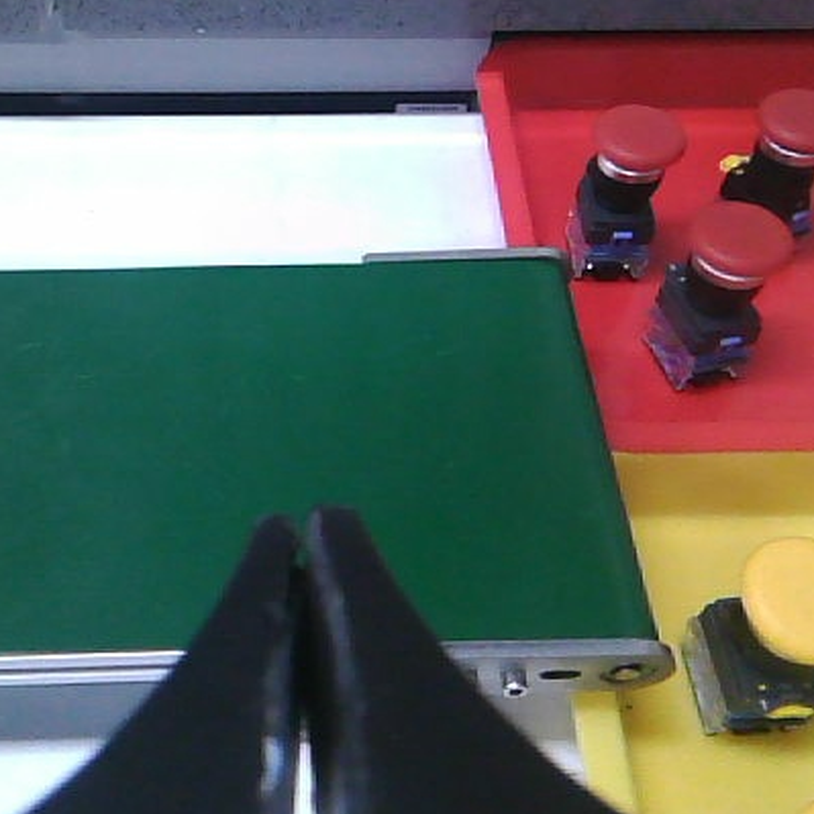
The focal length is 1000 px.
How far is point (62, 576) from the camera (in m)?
0.30
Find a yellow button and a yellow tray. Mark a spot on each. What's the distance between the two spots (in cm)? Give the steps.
Yellow button: at (810, 604), depth ≈ 28.4 cm
Yellow tray: at (702, 509), depth ≈ 38.4 cm
Difference in the image plane ≈ 1.3 cm
Depth difference = 38.4 - 28.4 = 10.0 cm
Total distance = √(difference in the image plane² + depth difference²) = √(1.3² + 10.0²) = 10.1 cm
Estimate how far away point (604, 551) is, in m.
0.30
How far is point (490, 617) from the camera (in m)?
0.29
